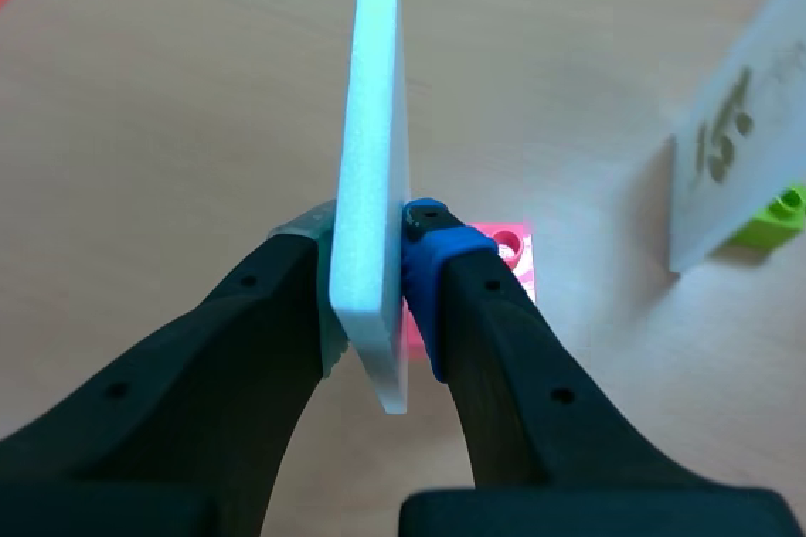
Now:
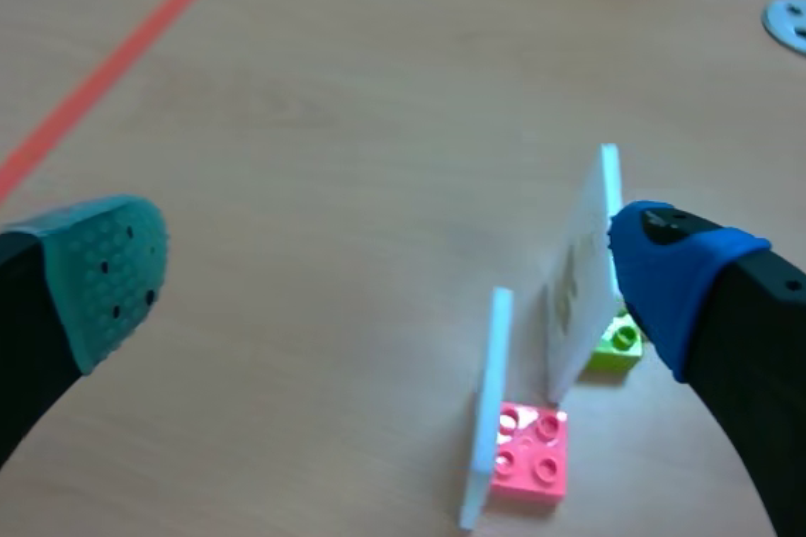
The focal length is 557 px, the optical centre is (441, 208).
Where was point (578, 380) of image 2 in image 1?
[715, 251]
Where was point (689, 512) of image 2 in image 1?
out of view
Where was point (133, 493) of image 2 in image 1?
hidden
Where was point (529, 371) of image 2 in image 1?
[650, 240]
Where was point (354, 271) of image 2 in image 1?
[432, 109]
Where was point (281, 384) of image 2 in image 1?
hidden
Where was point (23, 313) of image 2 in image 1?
on the gripper
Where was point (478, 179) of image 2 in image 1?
[583, 7]
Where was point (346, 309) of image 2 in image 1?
[422, 153]
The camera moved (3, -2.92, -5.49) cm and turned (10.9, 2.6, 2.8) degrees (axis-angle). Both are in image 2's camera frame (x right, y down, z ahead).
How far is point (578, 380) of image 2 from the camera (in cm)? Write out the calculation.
Same point in image 1: (715, 251)
Lens distortion: small
Without the rotation = (715, 251) rotated by (-10.9, -2.6, -2.8) degrees = (696, 345)
Disparity in x = 696 - 578 = 118 px
Pixels from centre = 696 - 441 = 255 px
Depth = (focal length * move right - pixels from centre * move ahead) / disparity = (557 * 3 - 255 * (-5.49)) / 118 = (1671 - (-1399.95)) / 118 = 3070.95 / 118 = 26.0 cm
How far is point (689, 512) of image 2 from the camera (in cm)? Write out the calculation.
Same point in image 1: out of view, so can't triangulate
Depth: about 23.0 cm
